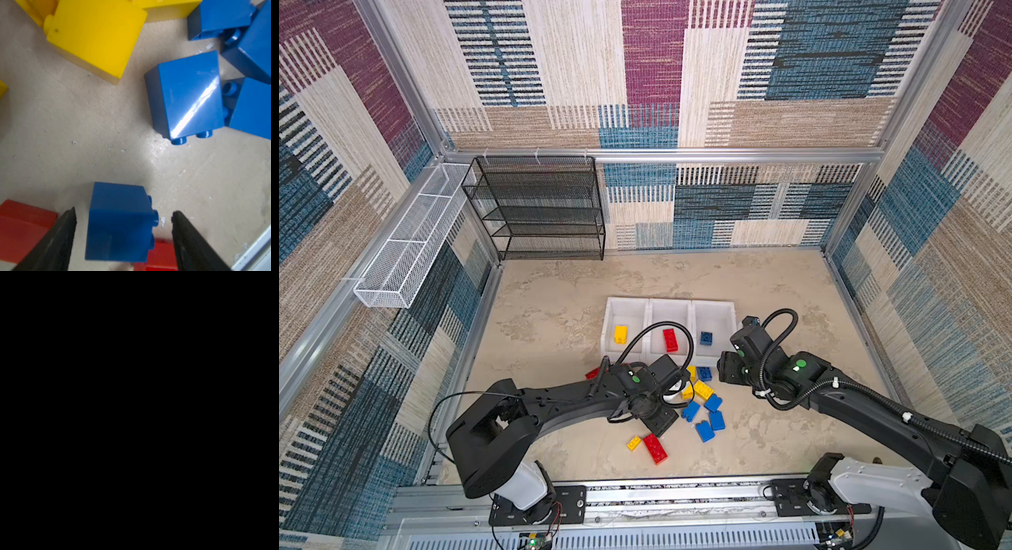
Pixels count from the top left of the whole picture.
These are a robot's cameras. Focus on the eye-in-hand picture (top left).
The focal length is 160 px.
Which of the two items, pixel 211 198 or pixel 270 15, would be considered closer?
pixel 270 15

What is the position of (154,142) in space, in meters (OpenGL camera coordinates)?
(0.013, -0.005, -0.115)

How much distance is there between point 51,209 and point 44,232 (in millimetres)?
16

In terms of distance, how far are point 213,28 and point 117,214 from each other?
0.116m

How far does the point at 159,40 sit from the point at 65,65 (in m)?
0.063

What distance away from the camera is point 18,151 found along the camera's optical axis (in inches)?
4.05

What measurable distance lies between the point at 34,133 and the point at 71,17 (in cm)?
7.1

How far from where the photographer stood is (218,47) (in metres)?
0.110

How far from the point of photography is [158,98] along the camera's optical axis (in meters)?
0.091

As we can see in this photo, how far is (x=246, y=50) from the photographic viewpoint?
3.89 inches

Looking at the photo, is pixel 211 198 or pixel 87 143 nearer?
pixel 87 143

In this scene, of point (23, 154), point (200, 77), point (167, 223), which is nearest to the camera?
point (200, 77)

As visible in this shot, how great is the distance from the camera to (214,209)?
0.134 meters

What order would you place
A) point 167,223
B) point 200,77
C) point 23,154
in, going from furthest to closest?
point 167,223 → point 23,154 → point 200,77

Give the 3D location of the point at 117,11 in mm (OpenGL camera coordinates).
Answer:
(-9, 55, -73)

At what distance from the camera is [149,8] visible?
8.2 cm

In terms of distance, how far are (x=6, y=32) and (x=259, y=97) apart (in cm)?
16.3

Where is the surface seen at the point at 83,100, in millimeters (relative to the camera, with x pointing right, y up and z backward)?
(-36, 22, -103)

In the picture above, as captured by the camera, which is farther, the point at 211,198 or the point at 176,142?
the point at 211,198

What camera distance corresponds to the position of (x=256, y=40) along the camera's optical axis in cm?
9.8

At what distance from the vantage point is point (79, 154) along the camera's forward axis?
0.109m

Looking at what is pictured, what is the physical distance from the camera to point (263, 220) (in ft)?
0.468

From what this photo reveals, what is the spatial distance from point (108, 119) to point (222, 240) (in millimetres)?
137
